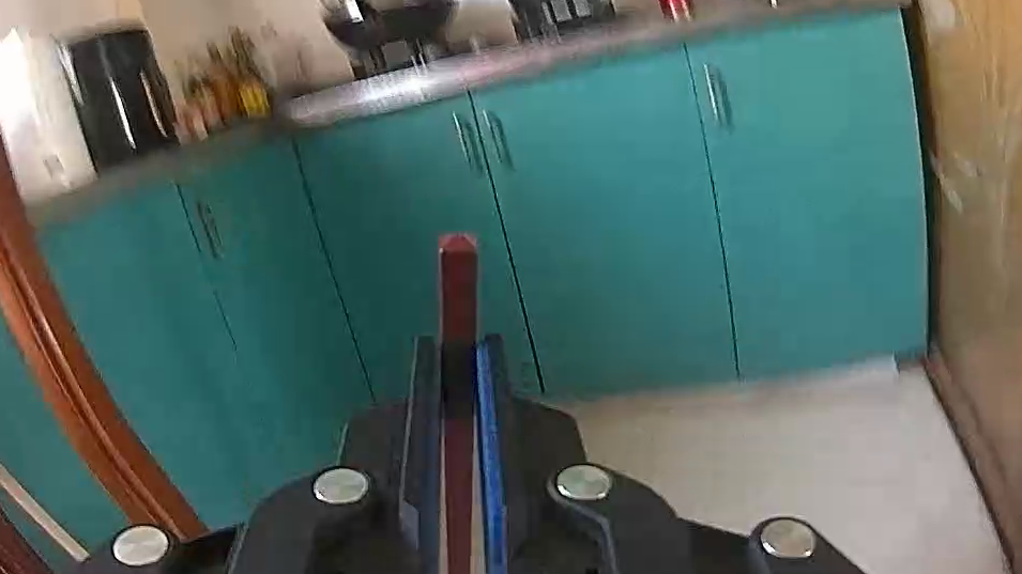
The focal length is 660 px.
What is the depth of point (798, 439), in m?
1.080
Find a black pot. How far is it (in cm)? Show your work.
Location: (397, 14)
Opposite edges: (325, 26), (453, 11)
Apparent size = sqrt((453 - 325)**2 + (26 - 11)**2) = 129 px
Actual size ~ 30.1 cm
Depth = focal length * actual size / apparent size = 660 * 30.1 / 129 = 154.0 cm
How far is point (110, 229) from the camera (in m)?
0.923
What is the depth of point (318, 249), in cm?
143.8
